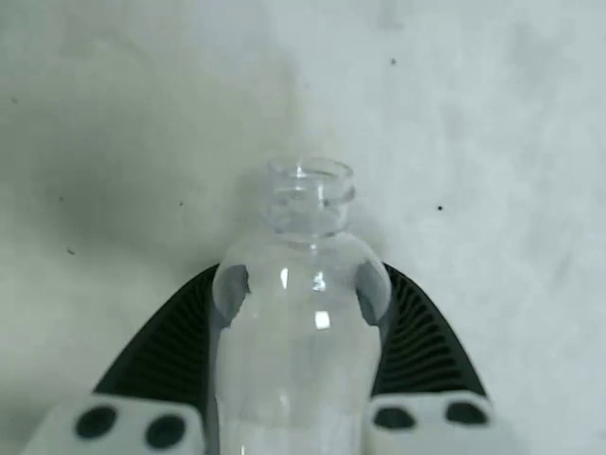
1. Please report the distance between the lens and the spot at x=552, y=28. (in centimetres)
About 9.8 centimetres
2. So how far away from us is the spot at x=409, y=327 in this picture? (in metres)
About 0.103 metres
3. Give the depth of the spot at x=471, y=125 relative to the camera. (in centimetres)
About 10.8 centimetres
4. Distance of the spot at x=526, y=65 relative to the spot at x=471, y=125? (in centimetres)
About 1.8 centimetres
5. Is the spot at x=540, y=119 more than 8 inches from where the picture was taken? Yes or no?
No
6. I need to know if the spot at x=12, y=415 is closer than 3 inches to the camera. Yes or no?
No
